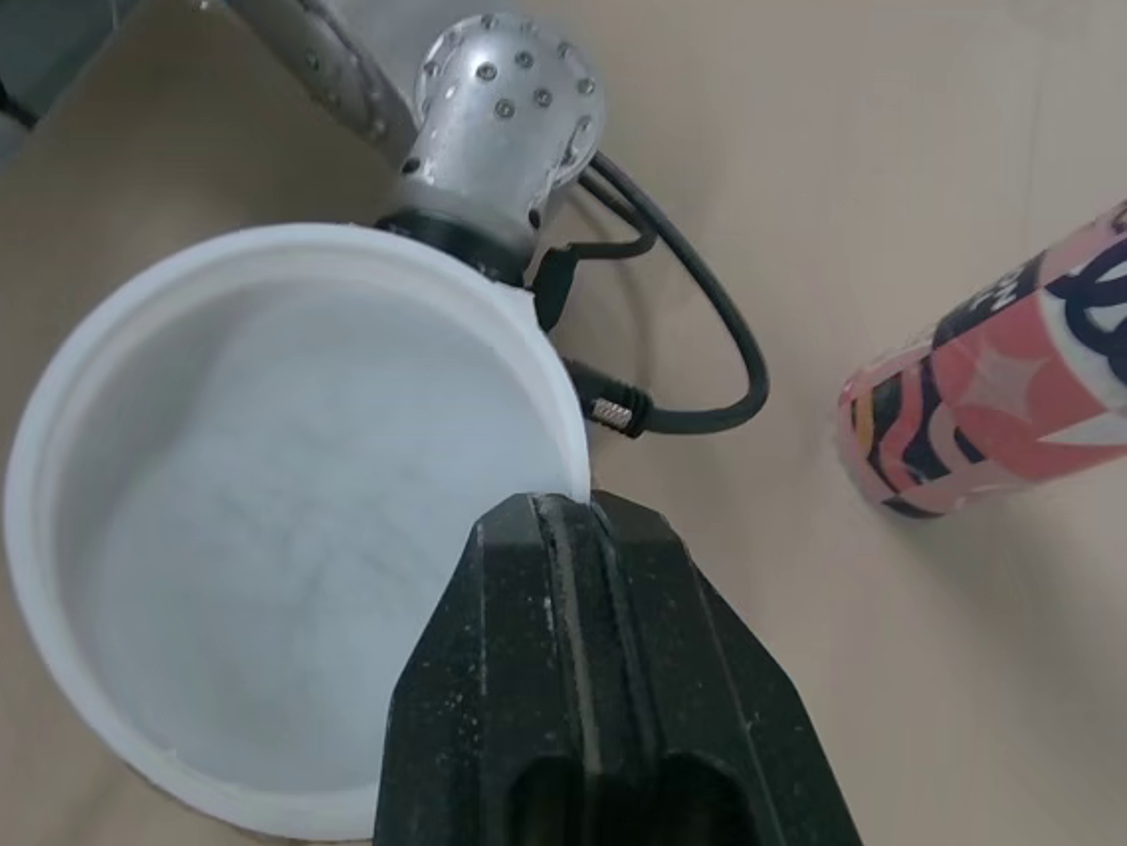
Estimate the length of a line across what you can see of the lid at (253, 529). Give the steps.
Real size ≈ 7.2 cm
Opposite edges: (115, 749), (430, 250)
Apparent size = sqrt((430 - 115)^2 + (749 - 250)^2) = 590 px
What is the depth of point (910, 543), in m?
0.301
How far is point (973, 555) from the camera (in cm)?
30.7
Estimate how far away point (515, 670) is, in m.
0.060
